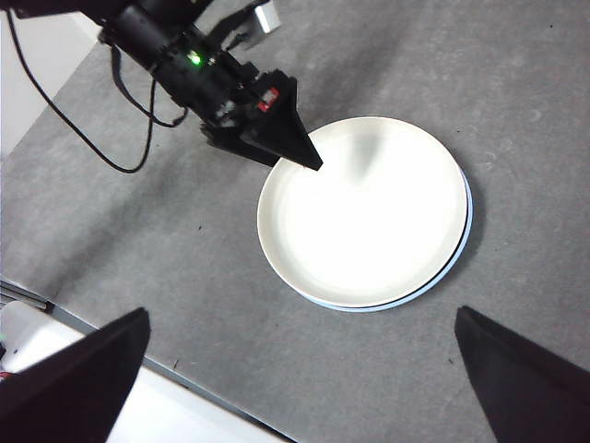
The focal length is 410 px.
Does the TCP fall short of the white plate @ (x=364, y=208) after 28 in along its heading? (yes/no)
no

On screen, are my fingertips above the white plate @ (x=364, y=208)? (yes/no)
No.

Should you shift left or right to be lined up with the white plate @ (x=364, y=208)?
Right, no doubt.

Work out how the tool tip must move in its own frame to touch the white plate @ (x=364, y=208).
Shift 2.5 in to the right, 2.9 in down and 11.9 in forward.

